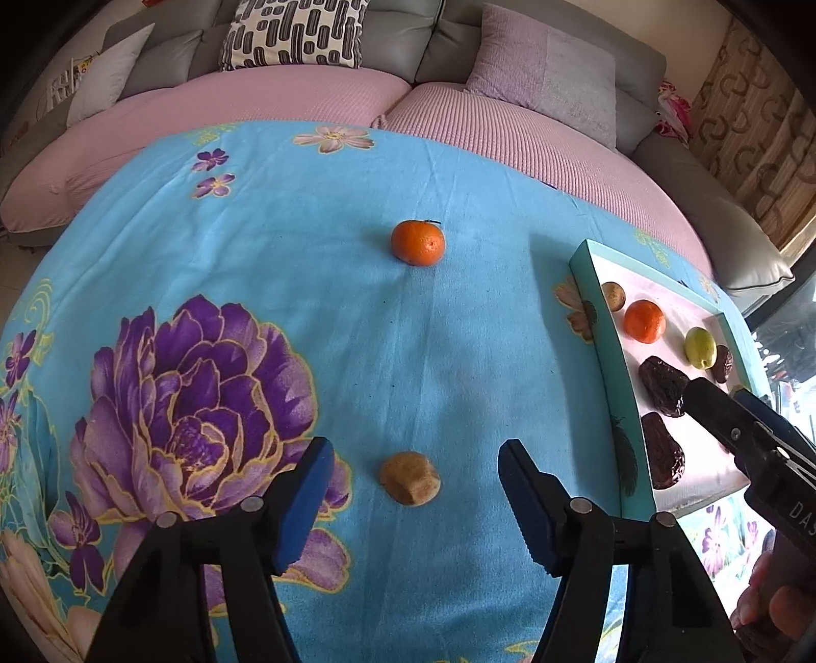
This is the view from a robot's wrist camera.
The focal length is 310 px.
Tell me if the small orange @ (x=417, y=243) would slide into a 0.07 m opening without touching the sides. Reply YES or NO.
YES.

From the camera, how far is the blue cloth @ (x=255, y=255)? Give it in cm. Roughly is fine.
18 cm.

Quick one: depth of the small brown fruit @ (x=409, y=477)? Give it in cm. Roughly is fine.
12 cm.

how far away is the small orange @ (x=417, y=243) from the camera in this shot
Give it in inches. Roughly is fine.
7 in.

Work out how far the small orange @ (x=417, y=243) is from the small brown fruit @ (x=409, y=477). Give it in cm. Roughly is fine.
14 cm.

